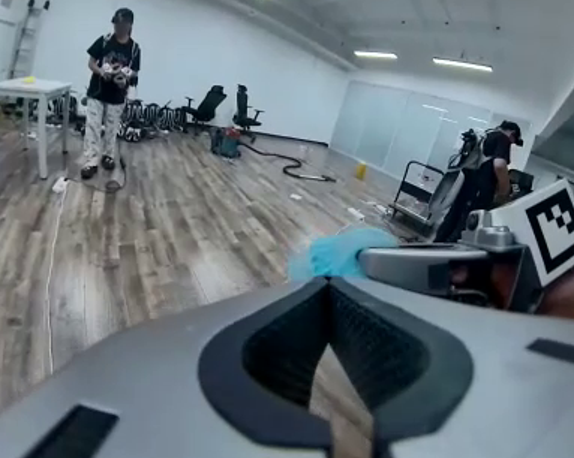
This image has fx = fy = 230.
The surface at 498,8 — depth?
about 1.44 m

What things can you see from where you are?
I can see two people, a white table, a ladder, office chairs, a long dark hose, a cart, a yellow object on the floor, some light-blue material and a black-and-white marker.

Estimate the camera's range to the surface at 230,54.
about 3.85 m

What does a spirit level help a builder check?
It shows whether a surface is perfectly horizontal or vertical.

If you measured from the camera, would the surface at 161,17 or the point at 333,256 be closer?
the point at 333,256

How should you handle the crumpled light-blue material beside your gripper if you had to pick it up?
Pinch it gently and lift slowly, since it looks thin and soft and could snag or tear.

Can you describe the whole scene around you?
I'm in a large, bright room with a wood-look floor, white walls and ceiling lights. One person in a black top and light patterned trousers stands on the left holding something in both hands, while another person in dark clothes and a cap is on the right near a cart. Chairs and other equipment line the far wall, and my gripper fills the bottom of the view.

